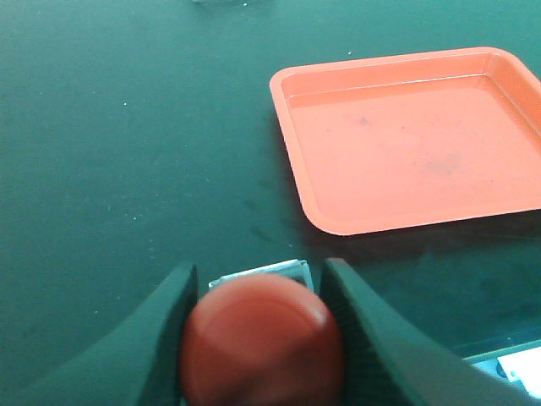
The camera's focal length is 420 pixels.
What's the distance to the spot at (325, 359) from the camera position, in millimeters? I'd say 93 millimeters.
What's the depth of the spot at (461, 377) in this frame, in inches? About 2.6 inches from the camera.
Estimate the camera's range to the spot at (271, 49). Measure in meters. Its depth is about 0.633 meters.
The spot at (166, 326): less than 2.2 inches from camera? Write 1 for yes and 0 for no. 0
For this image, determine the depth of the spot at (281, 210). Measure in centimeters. Depth: 43.8 centimeters.
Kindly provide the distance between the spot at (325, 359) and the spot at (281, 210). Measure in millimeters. Straight line: 345 millimeters.
